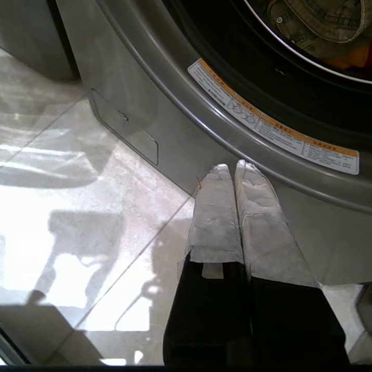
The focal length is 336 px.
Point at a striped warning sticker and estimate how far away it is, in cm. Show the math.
Location: (277, 124)
Edges: (188, 72), (358, 173)
Size in the image = √((358 - 188)² + (173 - 72)²) = 198 px
Real size ≈ 24.4 cm
Depth = focal length × real size / size in the image = 336 × 24.4 / 198 = 41.4 cm
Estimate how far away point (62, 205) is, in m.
0.678
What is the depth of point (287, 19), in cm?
44.8
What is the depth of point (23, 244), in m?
0.642
